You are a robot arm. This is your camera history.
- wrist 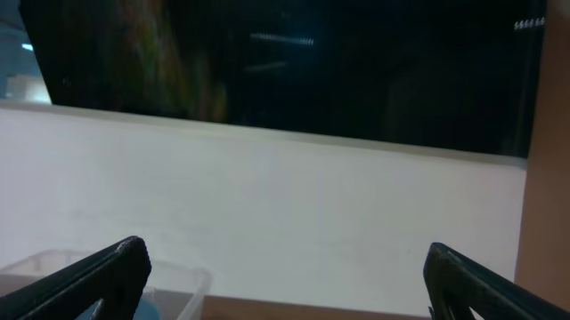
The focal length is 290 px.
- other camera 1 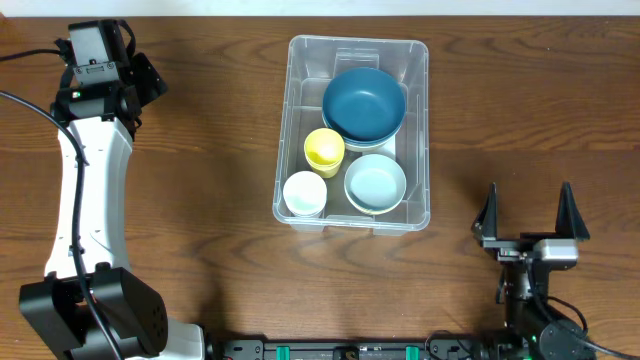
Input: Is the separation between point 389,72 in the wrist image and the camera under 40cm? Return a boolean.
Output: False
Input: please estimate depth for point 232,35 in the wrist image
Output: The depth of point 232,35 in the wrist image is 62.9cm.
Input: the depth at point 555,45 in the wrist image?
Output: Relative to the camera, point 555,45 in the wrist image sits at a depth of 59.6cm.
